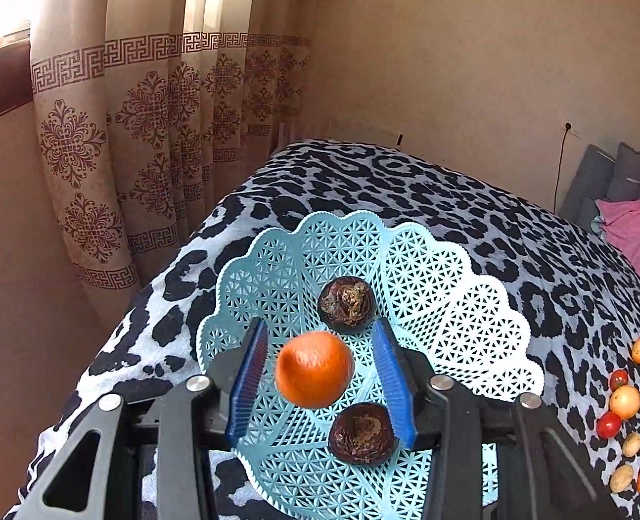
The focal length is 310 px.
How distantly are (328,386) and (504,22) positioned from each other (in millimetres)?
1756

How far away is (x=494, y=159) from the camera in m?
1.40

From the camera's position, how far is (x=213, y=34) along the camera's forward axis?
1.940 ft

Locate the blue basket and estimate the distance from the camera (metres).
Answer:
(483,321), 0.209 metres

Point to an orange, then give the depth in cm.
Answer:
(313,369), 10.8 cm

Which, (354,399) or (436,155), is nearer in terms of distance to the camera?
(354,399)

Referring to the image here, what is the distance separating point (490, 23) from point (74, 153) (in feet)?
5.65

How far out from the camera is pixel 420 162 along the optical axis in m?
0.47

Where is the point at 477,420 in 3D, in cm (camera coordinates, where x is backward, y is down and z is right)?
(-5.9, 3.9, 3.8)

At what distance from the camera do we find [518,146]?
131.8 centimetres

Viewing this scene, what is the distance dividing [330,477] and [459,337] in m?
0.14

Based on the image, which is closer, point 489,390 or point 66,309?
point 489,390

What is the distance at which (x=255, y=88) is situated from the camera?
1.06 m

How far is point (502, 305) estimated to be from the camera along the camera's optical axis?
0.20 m

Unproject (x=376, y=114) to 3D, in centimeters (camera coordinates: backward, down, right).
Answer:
(-144.9, -75.9, 29.8)

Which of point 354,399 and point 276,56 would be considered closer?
point 354,399

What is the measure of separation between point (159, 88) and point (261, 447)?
1.809 feet

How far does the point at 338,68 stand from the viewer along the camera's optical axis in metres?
1.33

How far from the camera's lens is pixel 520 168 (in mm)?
1375
